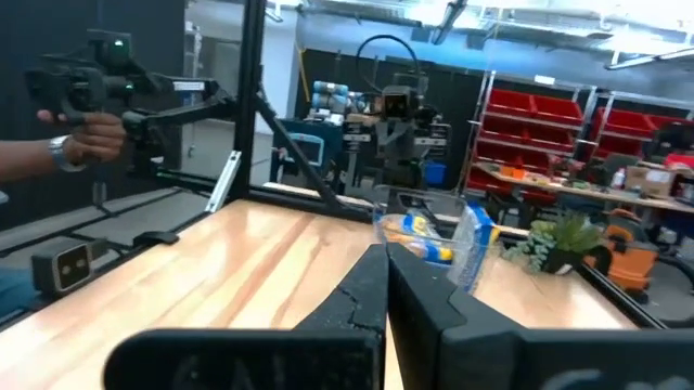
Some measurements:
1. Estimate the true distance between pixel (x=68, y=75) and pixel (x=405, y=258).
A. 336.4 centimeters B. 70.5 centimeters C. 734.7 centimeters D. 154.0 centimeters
B
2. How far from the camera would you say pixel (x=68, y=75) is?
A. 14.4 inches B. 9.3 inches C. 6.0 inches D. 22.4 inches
D
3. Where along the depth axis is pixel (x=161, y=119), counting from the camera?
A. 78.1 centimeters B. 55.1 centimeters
A
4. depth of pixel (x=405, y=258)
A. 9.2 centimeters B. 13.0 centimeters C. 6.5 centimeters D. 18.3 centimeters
A
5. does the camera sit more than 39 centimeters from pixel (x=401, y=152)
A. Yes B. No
A
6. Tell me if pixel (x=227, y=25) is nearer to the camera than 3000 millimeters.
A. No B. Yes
A
